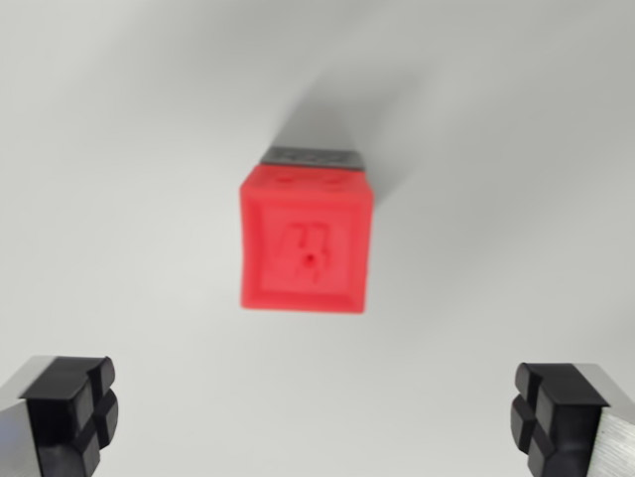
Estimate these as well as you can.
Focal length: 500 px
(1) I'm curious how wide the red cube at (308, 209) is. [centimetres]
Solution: roughly 5 centimetres
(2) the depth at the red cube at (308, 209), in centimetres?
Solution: roughly 20 centimetres
